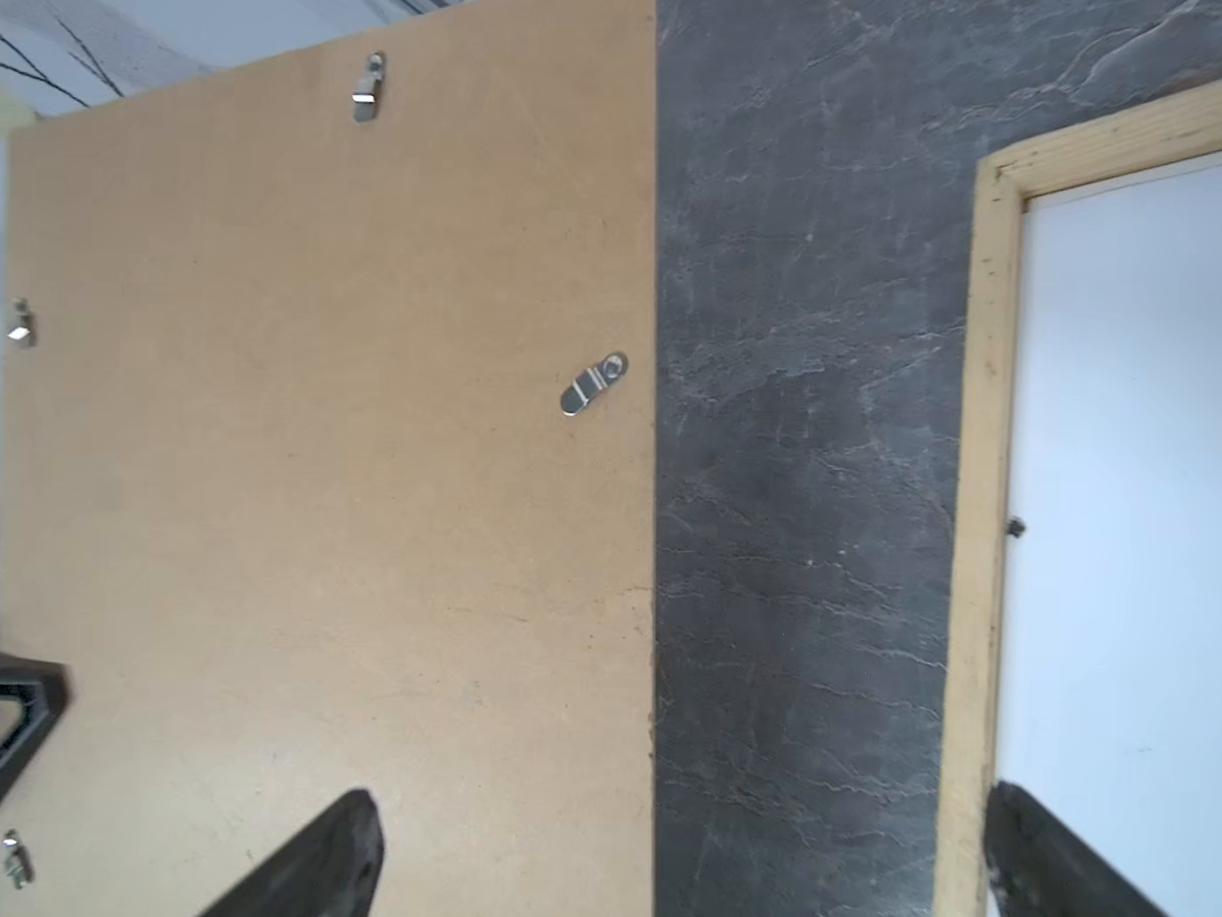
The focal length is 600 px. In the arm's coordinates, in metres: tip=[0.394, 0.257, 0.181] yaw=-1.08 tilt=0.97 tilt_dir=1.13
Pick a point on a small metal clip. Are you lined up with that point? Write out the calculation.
Small metal clip: at (368, 93)
Where the gripper would land if lowered vertically: (968, 729)
Offset right in the picture: about -0.132 m
Offset up in the picture: about 0.208 m
Picture right, in the arm's axes = (cos(yaw), sin(yaw)) = (cos(-1.08), sin(-1.08)) = (0.471, -0.882)
Picture up, in the arm's axes = (-sin(yaw), cos(yaw)) = (0.882, 0.471)
Move = offset right * picture right + offset up * picture up = -0.132 * (0.471, -0.882) + 0.208 * (0.882, 0.471) = (0.121, 0.214) m
New position = tip + move = (0.394, 0.257) + (0.121, 0.214) = (0.515, 0.471) m
Distance to move = sqrt(0.121^2 + 0.214^2) = 0.246 m
Lined up (within 0.02 m)? 0.246 >= 0.02, so no
